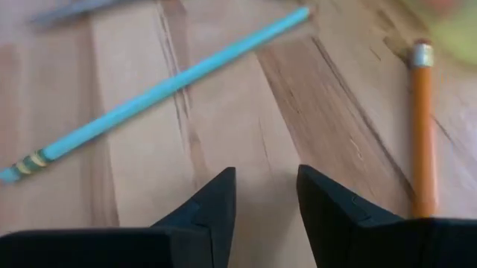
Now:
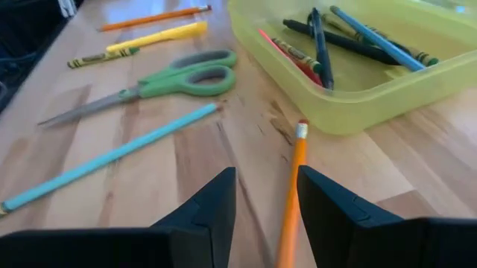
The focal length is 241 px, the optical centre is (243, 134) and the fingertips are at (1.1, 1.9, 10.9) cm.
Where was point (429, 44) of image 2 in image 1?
out of view
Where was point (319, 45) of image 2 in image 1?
out of view
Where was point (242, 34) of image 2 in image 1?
out of view
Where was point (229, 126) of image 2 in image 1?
[331, 45]
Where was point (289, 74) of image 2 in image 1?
out of view
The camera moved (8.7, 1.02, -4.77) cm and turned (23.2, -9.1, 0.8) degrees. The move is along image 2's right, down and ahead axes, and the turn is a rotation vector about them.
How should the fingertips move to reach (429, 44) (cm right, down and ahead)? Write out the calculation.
In image 1: out of view, so can't triangulate
Depth ≈ 20.3 cm
Right of the camera ≈ 15.9 cm
Down from the camera ≈ -7.7 cm
From the fingertips = (right, down, depth) - fingertips = (15.9, -7.7, 20.3) - (1.1, 1.9, 10.9) = (14.8, -9.6, 9.4) cm
Would the fingertips close on that exact spot? no
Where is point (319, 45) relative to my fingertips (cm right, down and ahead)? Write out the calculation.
In image 1: out of view, so can't triangulate
Depth ≈ 22.3 cm
Right of the camera ≈ 7.1 cm
Down from the camera ≈ -8.4 cm
From the fingertips = (right, down, depth) - fingertips = (7.1, -8.4, 22.3) - (1.1, 1.9, 10.9) = (6.0, -10.3, 11.4) cm
Would the fingertips close on that exact spot? no
